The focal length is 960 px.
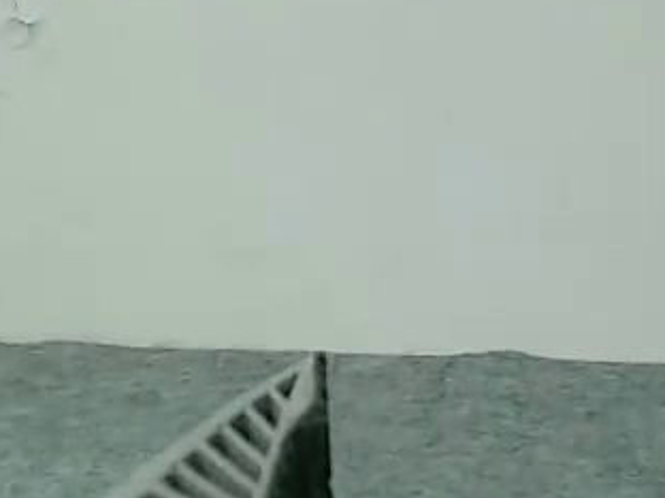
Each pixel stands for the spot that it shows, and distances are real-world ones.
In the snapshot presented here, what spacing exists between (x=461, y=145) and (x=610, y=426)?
0.485ft

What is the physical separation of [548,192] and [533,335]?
3.00 inches

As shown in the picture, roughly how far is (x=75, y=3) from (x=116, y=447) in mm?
219

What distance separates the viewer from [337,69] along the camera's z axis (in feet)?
1.522

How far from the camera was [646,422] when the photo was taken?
1.395 feet

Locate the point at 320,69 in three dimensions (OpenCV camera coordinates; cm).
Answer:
(-0.6, -8.7, 46.7)

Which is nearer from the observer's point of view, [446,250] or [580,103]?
[580,103]

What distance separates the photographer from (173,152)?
0.505 m

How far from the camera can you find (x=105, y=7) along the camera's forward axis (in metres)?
0.488

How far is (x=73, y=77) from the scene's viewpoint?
0.507 meters

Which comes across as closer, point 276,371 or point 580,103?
point 580,103

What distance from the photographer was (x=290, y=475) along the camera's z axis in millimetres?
104

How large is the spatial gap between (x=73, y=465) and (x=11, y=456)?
0.031 m

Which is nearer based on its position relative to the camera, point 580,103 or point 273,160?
point 580,103

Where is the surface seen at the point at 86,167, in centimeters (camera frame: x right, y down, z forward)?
(-12.9, -4.4, 52.3)

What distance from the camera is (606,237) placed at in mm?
453

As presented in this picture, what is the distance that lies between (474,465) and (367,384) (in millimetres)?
86

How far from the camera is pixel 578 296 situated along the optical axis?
0.468 m

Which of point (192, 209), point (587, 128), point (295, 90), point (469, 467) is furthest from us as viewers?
point (192, 209)

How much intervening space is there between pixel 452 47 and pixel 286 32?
8.2 centimetres

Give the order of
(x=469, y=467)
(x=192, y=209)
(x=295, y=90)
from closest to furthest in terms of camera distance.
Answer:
(x=469, y=467) → (x=295, y=90) → (x=192, y=209)

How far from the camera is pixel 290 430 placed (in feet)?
0.353

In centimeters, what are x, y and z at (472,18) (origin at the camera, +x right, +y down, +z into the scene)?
(6.4, -10.7, 43.6)
